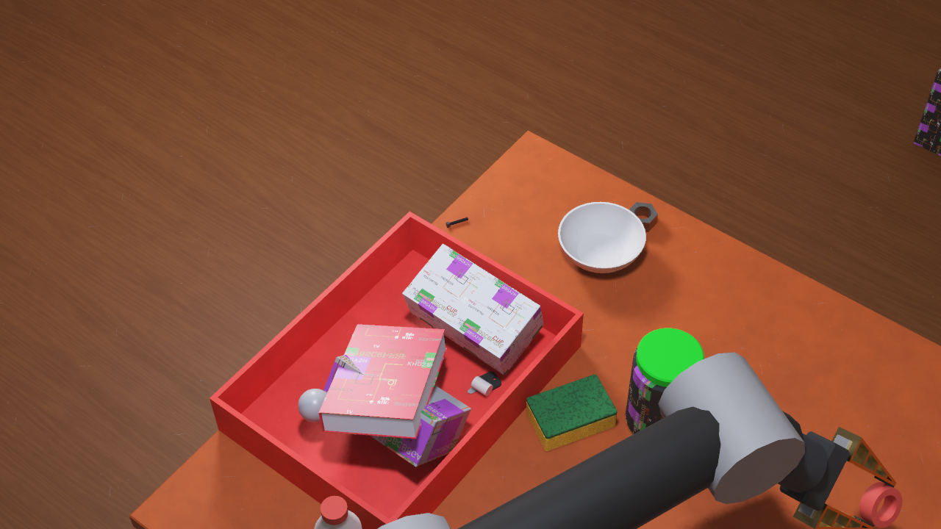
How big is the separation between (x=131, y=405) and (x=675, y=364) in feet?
4.16

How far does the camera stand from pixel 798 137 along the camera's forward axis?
2.97 metres

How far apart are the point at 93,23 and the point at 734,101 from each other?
152.9 cm

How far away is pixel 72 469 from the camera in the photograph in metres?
2.46

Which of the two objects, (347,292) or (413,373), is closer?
(413,373)

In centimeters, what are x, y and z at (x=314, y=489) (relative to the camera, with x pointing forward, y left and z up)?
(168.4, 19.5, -28.1)

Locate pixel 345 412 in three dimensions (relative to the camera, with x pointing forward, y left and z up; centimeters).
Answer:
(163.9, 15.2, -18.0)

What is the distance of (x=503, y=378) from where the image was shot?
1.82 metres

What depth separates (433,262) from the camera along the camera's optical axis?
5.961 feet

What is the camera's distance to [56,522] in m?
2.39

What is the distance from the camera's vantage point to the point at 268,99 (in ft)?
10.07

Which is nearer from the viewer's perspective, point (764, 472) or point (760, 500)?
point (764, 472)

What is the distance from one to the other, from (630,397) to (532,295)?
0.21m

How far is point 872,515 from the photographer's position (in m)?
1.53

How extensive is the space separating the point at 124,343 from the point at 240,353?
230 mm

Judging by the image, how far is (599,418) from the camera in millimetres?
1737

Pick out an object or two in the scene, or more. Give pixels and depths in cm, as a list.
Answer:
- book (384,382): 167.8 cm
- ball (311,404): 168.8 cm

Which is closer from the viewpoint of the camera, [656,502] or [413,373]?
[656,502]
